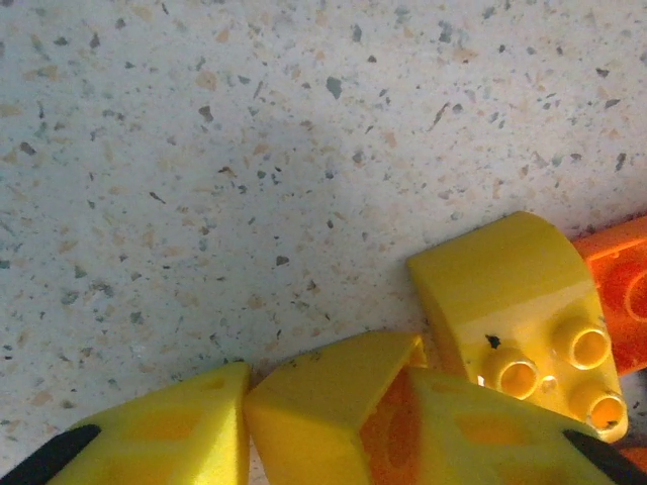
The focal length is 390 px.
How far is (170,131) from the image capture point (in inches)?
3.24

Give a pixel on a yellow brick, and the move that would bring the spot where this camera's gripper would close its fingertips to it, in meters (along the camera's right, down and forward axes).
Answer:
[313, 378], offset (-0.003, -0.005, -0.010)

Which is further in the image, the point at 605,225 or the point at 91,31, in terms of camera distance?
the point at 605,225

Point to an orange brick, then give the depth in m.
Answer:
[622,293], 0.090 m

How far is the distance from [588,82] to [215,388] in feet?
0.352

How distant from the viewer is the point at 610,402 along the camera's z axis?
8.2cm

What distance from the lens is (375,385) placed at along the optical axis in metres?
0.075

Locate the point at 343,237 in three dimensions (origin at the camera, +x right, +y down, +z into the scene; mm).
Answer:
(5, -1, 91)

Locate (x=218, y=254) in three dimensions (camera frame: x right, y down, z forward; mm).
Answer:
(-23, 3, 88)

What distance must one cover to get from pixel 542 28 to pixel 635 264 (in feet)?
0.190

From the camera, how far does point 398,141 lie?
88 millimetres

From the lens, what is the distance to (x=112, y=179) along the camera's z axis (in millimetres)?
83

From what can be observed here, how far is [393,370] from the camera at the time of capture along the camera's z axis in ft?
0.258

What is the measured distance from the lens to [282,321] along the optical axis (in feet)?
0.305

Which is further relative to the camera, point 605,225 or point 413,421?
point 605,225

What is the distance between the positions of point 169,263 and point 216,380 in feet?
0.090

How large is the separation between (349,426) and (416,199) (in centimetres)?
5.1

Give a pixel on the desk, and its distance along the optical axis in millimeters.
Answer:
(253, 151), 85 millimeters

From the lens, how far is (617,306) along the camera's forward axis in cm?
9.1
